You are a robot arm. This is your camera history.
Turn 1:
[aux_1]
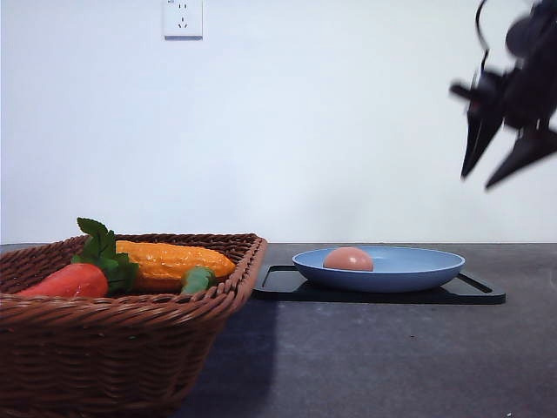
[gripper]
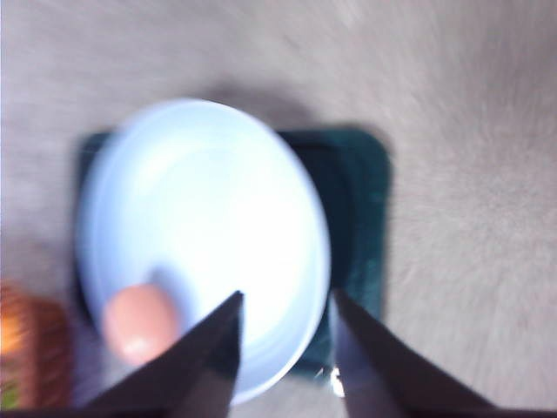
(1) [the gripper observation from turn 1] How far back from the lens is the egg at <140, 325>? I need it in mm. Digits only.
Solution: 261
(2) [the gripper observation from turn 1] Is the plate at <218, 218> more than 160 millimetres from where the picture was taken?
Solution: Yes
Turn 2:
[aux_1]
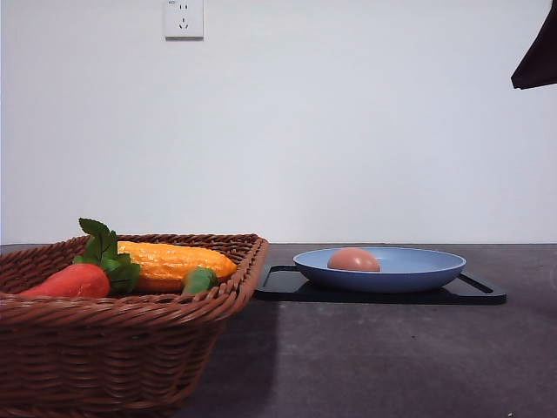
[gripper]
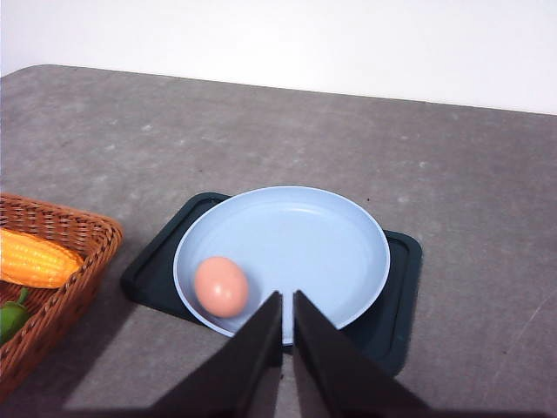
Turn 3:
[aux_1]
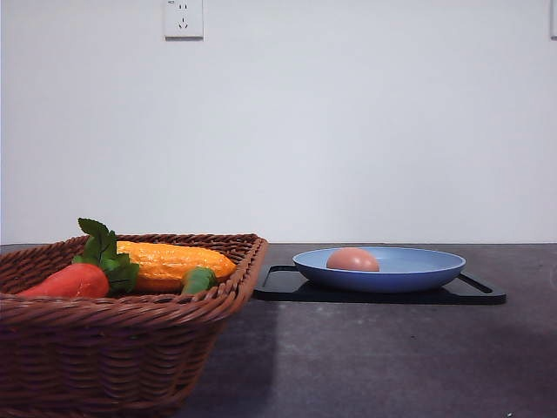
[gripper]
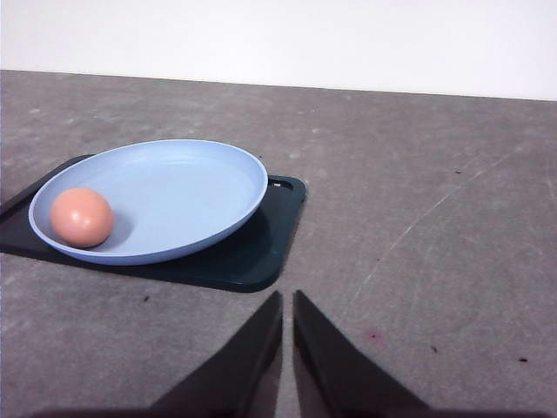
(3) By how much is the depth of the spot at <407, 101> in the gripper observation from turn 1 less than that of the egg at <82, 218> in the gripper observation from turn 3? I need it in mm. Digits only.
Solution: 73
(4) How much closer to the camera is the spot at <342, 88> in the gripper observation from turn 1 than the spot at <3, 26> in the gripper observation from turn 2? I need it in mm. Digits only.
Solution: 620
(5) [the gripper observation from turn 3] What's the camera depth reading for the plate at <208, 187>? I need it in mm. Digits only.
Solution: 388
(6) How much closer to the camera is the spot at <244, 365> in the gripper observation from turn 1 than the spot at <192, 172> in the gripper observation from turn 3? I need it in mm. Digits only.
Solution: 151
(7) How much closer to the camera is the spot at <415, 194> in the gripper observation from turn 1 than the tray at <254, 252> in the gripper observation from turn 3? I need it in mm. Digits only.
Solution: 94
